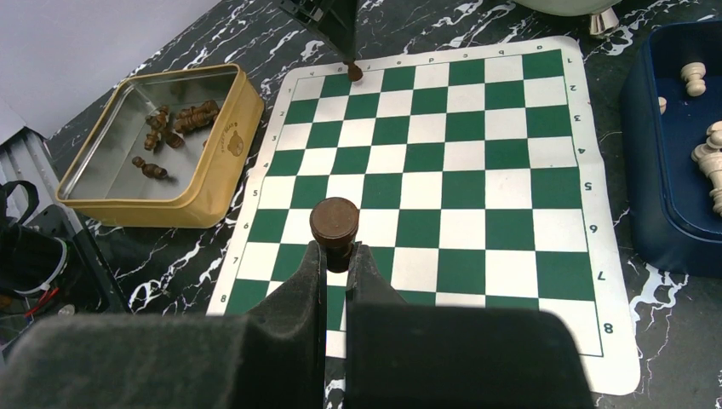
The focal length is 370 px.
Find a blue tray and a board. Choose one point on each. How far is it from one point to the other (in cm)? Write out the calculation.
Blue tray: pixel (675, 221), depth ≈ 21.9 cm
Board: pixel (449, 142), depth ≈ 35.4 cm
Gap across the image ≈ 12.6 cm
Depth gap = 35.4 - 21.9 = 13.5 cm
Total distance = sqrt(gap across the image^2 + depth gap^2) = sqrt(12.6^2 + 13.5^2) = 18.5 cm
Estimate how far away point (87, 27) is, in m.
0.557
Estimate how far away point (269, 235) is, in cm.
35.8
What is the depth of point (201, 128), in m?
0.462
